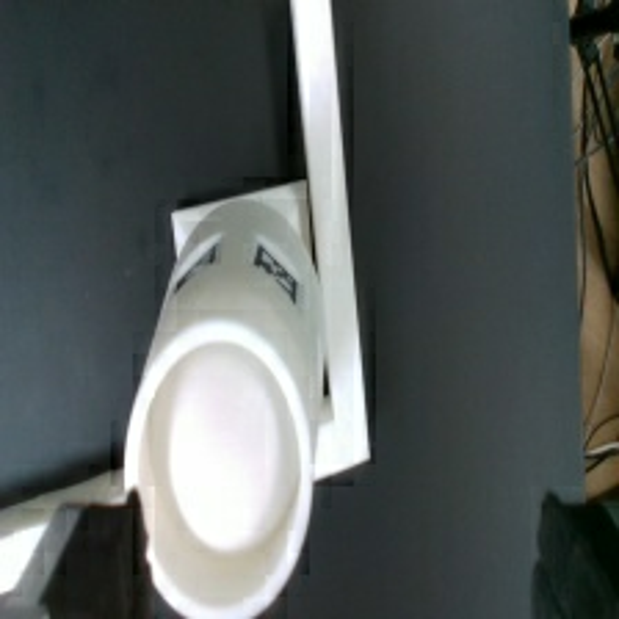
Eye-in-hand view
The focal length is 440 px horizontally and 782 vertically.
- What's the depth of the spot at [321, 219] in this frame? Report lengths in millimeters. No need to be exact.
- The spot at [321, 219] sits about 260 mm away.
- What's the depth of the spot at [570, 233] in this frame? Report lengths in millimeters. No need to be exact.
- The spot at [570, 233] sits about 306 mm away.
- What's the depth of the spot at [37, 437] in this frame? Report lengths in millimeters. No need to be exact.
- The spot at [37, 437] sits about 290 mm away.
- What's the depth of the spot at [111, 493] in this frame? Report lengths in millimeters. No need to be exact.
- The spot at [111, 493] sits about 275 mm away.
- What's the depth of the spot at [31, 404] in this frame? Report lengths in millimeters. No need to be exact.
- The spot at [31, 404] sits about 288 mm away.
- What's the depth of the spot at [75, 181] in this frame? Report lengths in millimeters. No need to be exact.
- The spot at [75, 181] sits about 275 mm away.
